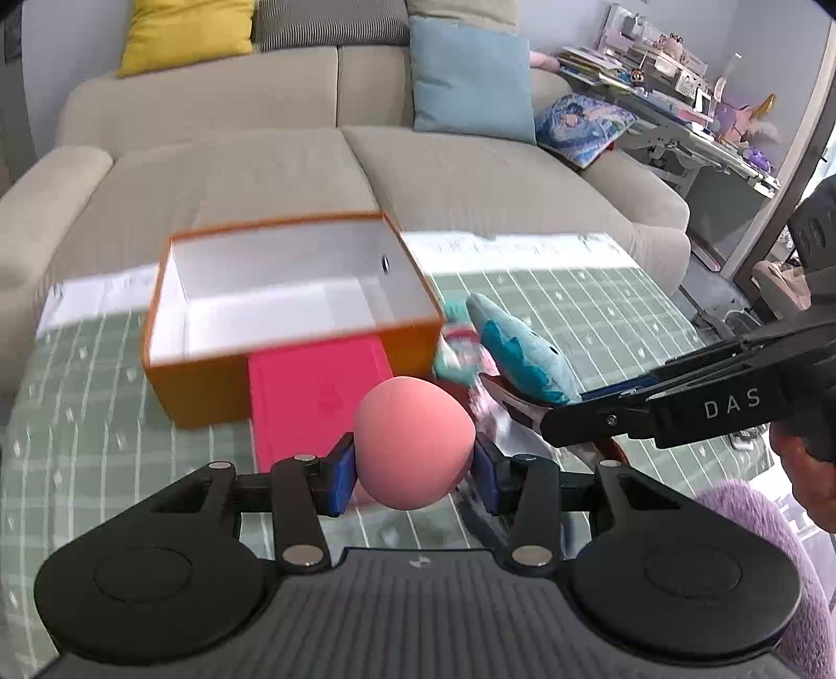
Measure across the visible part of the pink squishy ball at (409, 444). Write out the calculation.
True span ≈ 4.1 cm
Edges: (354, 434), (471, 456)
Span in the image = √((471 − 354)² + (456 − 434)²) = 119 px
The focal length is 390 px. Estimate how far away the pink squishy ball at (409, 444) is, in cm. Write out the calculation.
Depth = focal length × true span ÷ span in the image = 390 × 4.1 ÷ 119 = 13.4 cm
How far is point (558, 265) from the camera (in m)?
0.681
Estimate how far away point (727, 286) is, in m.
1.697
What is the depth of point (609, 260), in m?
0.740
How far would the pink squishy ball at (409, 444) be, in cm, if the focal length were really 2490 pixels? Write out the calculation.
Depth = focal length × true span ÷ span in the image = 2490 × 4.1 ÷ 119 = 85.8 cm
